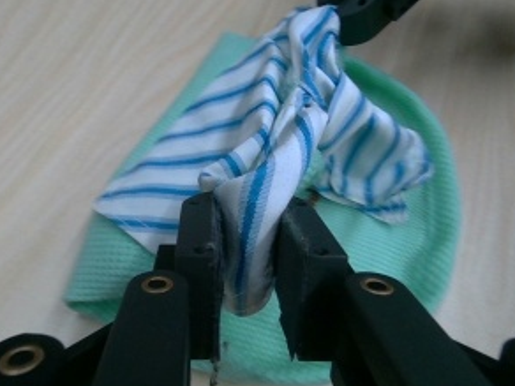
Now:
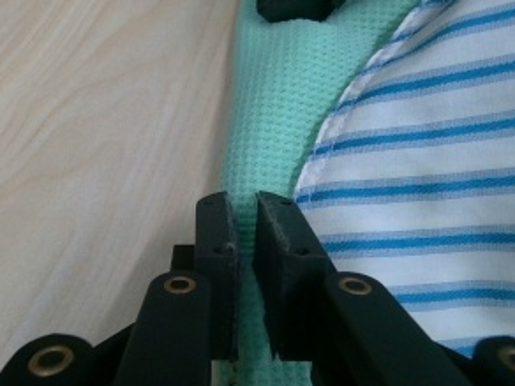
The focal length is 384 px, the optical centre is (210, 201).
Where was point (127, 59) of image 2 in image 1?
[160, 116]
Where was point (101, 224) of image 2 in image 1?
hidden
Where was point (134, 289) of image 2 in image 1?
hidden
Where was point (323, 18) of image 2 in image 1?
moved
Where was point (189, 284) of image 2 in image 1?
on the gripper
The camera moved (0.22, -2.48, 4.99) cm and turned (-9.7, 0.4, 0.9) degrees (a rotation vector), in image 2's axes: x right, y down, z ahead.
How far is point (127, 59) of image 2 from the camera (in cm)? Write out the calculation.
Match in image 1: (160, 116)
Lens distortion: small
With the camera's turn undone = (160, 116) rotated by (9.7, -0.4, -0.9) degrees = (153, 45)
Shift in x = 153 − 127 = 26 px
Pixels from centre = 153 − 210 = -57 px
Depth = (focal length × move right − pixels from centre × move ahead) / shift = (384 × 0.22 − (-57) × 4.99) / 26 = (84.48 − (-284.43)) / 26 = 368.91 / 26 = 14.2 cm
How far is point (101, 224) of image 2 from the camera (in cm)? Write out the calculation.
Match in image 1: hidden, so can't triangulate
Depth ≈ 12.3 cm
